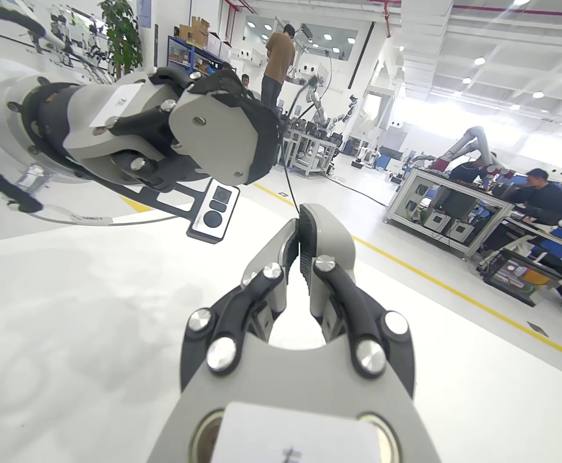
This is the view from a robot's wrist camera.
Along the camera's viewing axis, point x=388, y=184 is 5826 mm out.
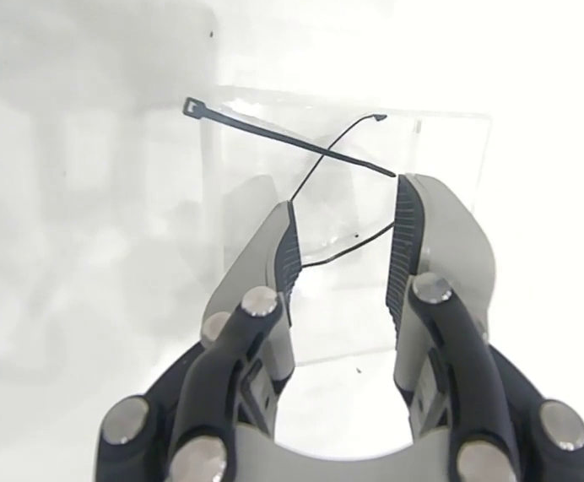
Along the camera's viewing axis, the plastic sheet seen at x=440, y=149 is 164 mm out.
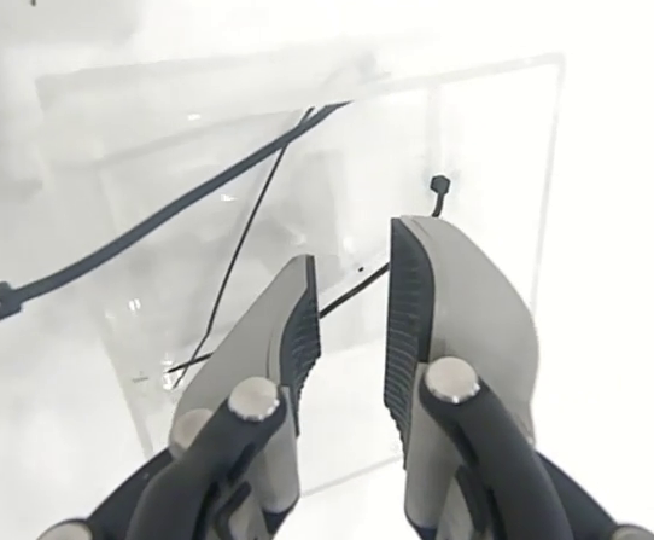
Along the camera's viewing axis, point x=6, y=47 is 106 mm out.
